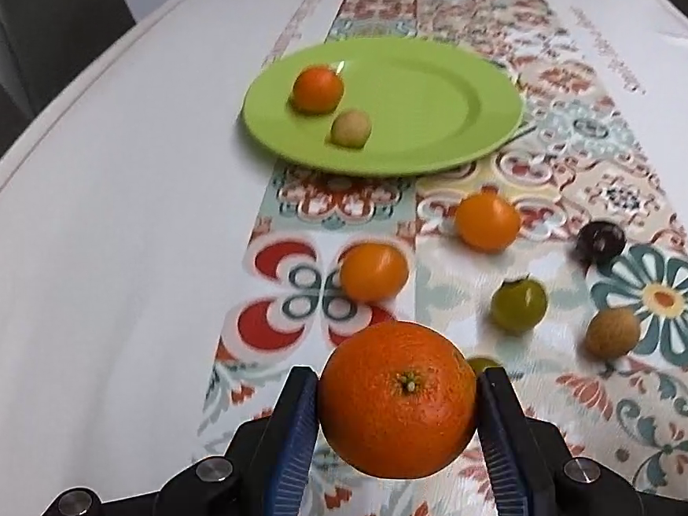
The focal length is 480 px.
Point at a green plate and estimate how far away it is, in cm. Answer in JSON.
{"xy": [440, 100], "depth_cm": 38.6}
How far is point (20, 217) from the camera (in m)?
0.295
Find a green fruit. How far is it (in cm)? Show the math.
Location: (517, 305)
Edge pixels: (500, 330), (536, 280)
Apparent size = sqrt((536 - 500)^2 + (330 - 280)^2) = 62 px
Actual size: about 3.1 cm
Depth = focal length * actual size / apparent size = 480 * 3.1 / 62 = 24.0 cm
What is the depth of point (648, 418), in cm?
20.7
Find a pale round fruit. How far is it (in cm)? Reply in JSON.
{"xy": [350, 128], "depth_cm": 32.2}
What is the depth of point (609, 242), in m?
0.262
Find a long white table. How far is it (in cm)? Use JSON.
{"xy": [48, 274], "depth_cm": 25.9}
